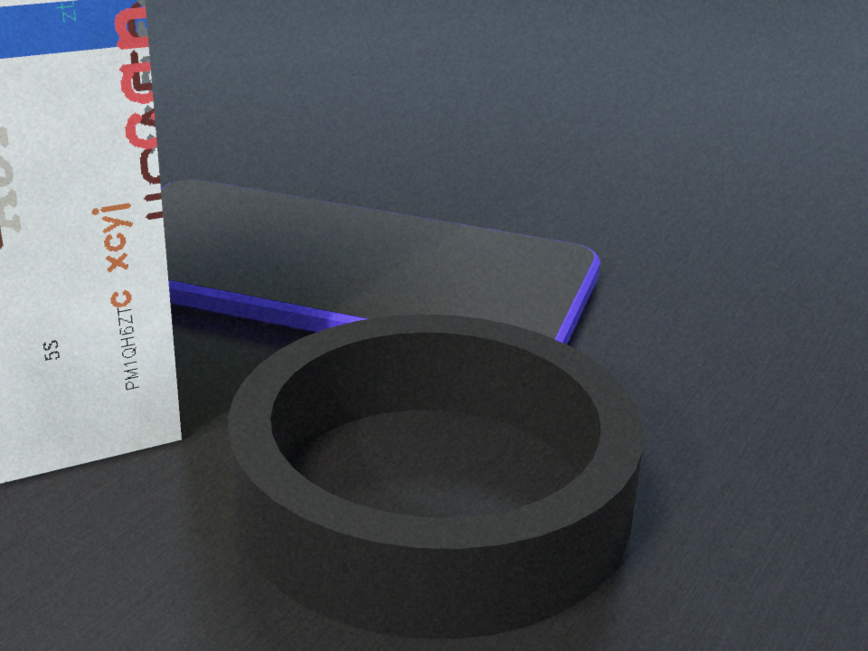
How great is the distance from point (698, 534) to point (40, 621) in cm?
14.7

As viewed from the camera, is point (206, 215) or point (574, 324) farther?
point (206, 215)

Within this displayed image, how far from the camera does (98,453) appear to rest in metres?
0.295

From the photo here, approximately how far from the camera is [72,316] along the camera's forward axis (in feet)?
0.904

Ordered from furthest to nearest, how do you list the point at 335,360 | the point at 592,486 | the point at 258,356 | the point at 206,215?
the point at 206,215 → the point at 258,356 → the point at 335,360 → the point at 592,486

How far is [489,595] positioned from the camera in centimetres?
24.4

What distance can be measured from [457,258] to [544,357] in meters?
0.091

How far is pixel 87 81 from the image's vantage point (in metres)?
0.252

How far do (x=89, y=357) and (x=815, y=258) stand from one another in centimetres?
25.1

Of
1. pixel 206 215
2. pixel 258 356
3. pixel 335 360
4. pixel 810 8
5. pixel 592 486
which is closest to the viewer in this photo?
pixel 592 486

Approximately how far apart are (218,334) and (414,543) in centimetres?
13.7

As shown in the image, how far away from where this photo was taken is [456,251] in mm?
388

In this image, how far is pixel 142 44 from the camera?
0.254m

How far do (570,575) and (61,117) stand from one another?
0.474 ft

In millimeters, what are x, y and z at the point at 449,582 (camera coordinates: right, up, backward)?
(3, -52, -240)

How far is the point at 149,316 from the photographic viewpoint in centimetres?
28.5

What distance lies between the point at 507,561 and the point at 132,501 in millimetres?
97

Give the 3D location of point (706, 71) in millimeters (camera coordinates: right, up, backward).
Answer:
(135, 126, -594)

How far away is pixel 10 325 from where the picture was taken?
0.884ft

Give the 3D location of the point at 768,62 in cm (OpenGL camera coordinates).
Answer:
(17.0, 13.4, -61.1)

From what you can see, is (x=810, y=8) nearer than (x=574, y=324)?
No

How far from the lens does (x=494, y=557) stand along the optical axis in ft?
0.784

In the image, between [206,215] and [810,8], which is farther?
[810,8]
